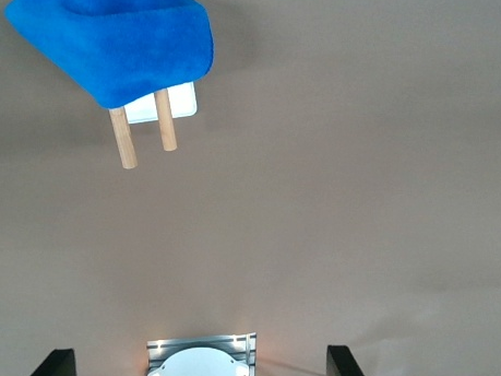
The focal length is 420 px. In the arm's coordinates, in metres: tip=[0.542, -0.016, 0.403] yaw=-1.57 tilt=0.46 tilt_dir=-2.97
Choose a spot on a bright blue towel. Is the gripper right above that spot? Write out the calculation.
Bright blue towel: pixel (104, 11)
Going straight down, the gripper lands at: (190, 72)
Gap right in the picture: about -0.067 m
Gap up in the picture: about 0.089 m
Picture right, in the arm's axes = (cos(yaw), sin(yaw)) = (cos(-1.57), sin(-1.57)) = (0.001, -1.000)
Picture up, in the arm's axes = (-sin(yaw), cos(yaw)) = (1.000, 0.001)
Move = gap right * picture right + gap up * picture up = -0.067 * (0.001, -1.000) + 0.089 * (1.000, 0.001) = (0.089, 0.067) m
Target = tip + move = (0.542, -0.016) + (0.089, 0.067) = (0.631, 0.051) m
Distance to move = sqrt(0.089^2 + 0.067^2) = 0.111 m
Lined up (within 0.02 m)? 0.111 >= 0.02, so no
